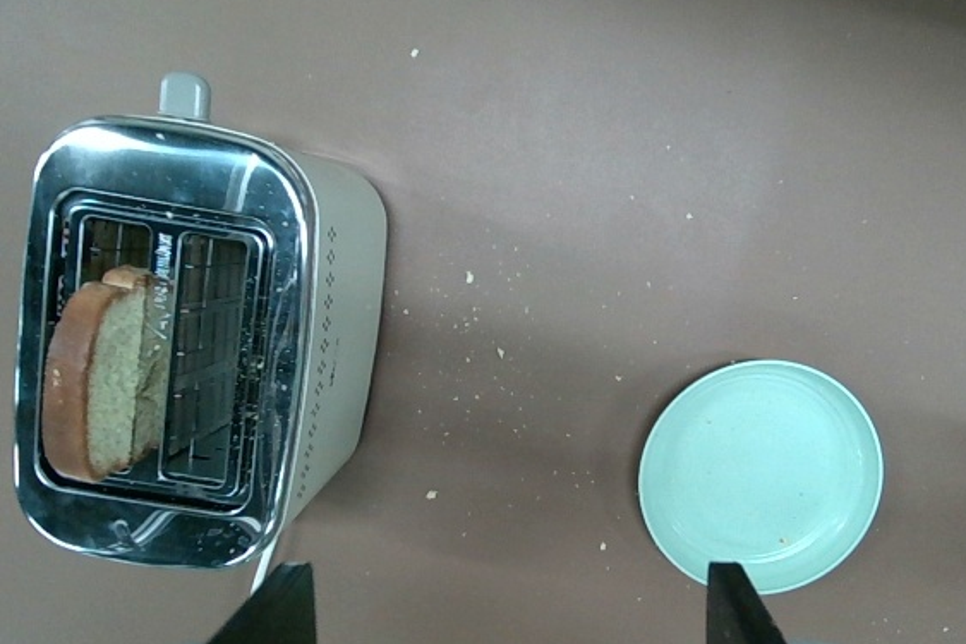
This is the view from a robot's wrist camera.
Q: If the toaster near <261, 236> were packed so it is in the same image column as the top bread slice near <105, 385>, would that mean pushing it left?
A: yes
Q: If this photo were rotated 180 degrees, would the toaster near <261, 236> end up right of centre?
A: yes
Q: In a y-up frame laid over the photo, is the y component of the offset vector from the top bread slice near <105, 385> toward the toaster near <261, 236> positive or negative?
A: positive
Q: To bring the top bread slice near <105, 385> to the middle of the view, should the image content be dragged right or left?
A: right
